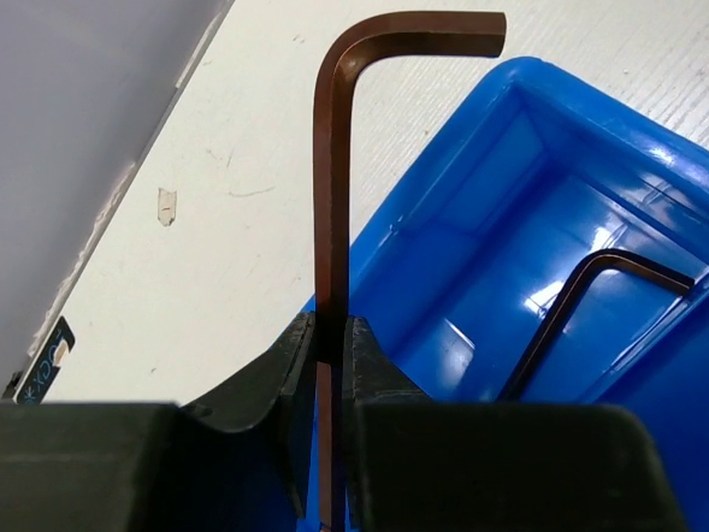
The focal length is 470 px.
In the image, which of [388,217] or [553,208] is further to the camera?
[553,208]

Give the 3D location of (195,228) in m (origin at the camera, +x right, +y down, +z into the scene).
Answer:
(-0.114, -0.027, 0.339)

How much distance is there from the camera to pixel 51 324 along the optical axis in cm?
44.1

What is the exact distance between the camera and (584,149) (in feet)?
0.516

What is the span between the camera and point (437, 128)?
0.251 meters

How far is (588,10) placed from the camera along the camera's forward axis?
0.219m

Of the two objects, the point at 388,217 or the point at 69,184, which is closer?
the point at 388,217

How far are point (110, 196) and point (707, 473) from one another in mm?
448

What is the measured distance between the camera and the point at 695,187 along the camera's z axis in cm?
12.3

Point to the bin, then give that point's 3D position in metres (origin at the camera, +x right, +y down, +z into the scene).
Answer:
[624, 114], at (0.075, -0.042, 0.132)

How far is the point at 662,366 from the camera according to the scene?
186 millimetres

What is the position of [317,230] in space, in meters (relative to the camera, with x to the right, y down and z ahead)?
(-0.011, -0.010, 0.134)

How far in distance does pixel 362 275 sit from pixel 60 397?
0.373 metres

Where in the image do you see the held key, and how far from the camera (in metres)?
(331, 197), 0.129 metres

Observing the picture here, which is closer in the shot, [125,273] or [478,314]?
[478,314]

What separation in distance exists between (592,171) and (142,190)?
1.068 feet

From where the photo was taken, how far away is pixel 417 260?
18.8 centimetres

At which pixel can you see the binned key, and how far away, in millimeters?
(550,324), 204 millimeters

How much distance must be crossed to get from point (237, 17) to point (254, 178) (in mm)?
123

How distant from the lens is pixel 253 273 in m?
0.306
